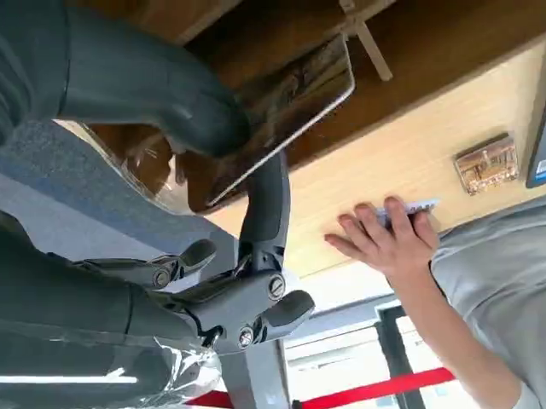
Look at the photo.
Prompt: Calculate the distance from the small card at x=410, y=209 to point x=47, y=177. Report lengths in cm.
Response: roughly 139.2 centimeters

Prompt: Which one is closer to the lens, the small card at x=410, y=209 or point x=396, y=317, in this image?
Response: The small card at x=410, y=209 sits closer.

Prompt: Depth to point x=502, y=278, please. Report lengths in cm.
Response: The depth is 83.1 centimeters.

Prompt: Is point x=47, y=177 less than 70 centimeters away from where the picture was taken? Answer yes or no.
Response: No.

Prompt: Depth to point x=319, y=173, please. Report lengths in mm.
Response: Maybe 386 millimeters.

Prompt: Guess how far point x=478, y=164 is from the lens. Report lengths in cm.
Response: The camera is 40.5 centimeters from point x=478, y=164.

